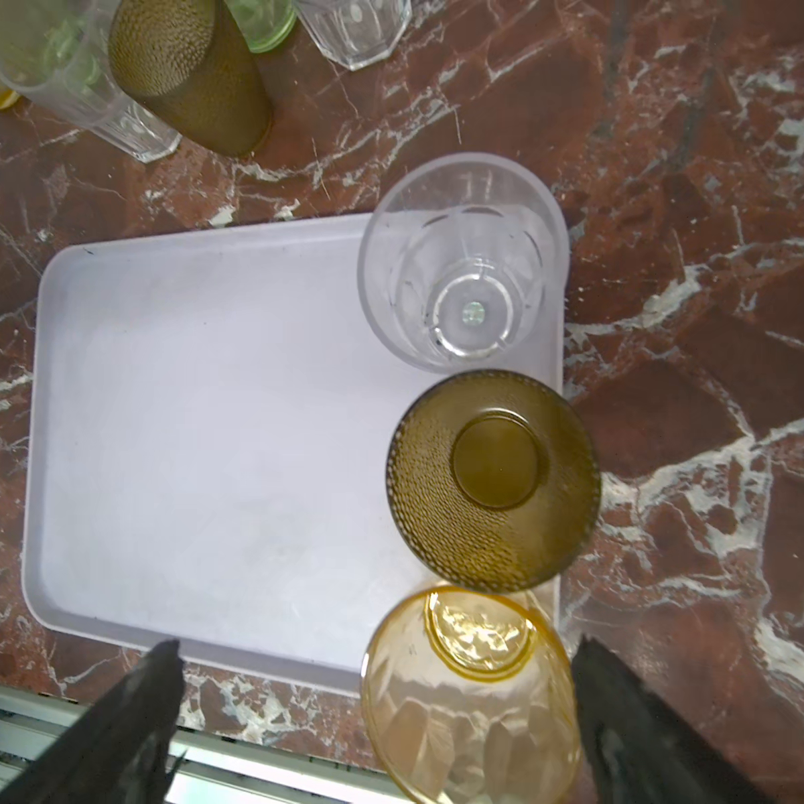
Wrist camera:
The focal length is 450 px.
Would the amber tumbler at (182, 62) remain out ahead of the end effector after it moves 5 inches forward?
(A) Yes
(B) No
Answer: (A)
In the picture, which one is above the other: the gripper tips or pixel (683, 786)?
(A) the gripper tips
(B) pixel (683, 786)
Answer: (A)
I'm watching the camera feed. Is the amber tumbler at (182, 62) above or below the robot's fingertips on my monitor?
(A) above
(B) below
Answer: (A)
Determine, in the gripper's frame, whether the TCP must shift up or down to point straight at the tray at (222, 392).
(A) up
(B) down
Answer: (B)
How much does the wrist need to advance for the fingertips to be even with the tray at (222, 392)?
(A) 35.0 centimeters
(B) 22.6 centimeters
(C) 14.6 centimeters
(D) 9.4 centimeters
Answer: (B)
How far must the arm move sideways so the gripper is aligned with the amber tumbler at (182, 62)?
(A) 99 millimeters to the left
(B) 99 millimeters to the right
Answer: (A)
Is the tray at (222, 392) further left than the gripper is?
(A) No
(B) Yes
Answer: (B)
